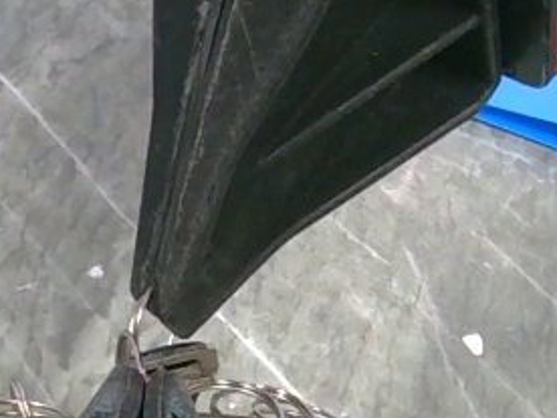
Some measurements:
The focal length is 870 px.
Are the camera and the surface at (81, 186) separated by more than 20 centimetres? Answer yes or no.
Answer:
Yes.
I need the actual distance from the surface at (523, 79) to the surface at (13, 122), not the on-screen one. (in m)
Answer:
0.279 metres.
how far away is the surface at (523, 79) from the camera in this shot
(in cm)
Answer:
17.5 centimetres.
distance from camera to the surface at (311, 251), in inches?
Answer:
15.1 inches.
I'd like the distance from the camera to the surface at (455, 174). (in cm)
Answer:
43.1 centimetres.
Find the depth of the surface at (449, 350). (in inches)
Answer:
14.5 inches.
